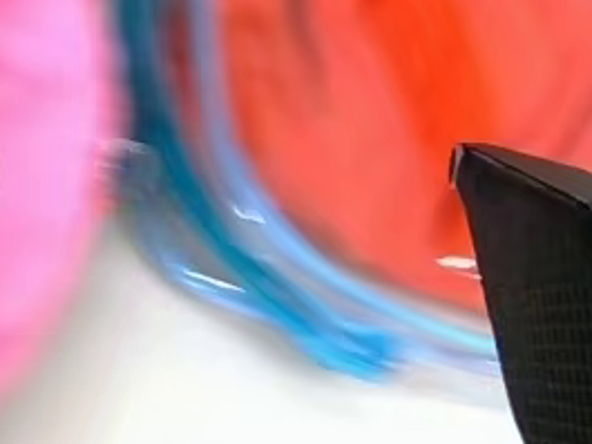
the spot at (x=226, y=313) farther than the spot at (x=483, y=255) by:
4.3 inches
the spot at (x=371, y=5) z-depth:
9.7 inches
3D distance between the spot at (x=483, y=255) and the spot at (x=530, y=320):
0.6 inches
